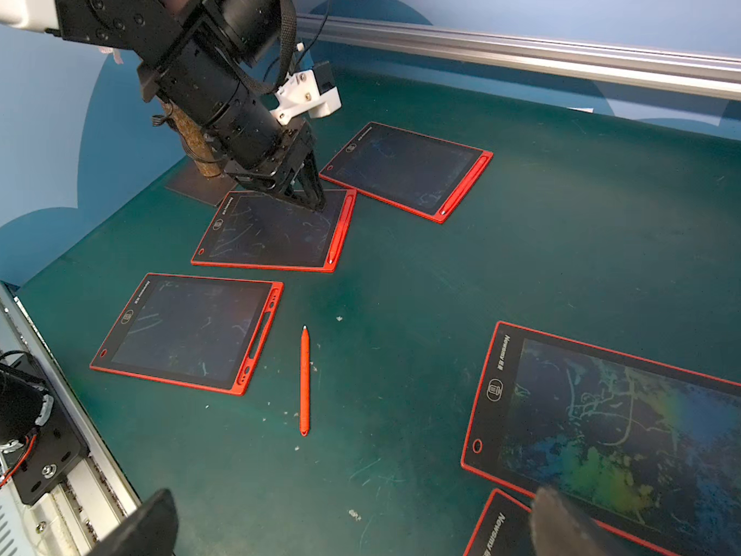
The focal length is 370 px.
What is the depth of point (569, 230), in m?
0.434
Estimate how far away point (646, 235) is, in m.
0.409
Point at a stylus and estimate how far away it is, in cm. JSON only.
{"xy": [303, 413], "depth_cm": 37.5}
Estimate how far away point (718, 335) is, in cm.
33.7
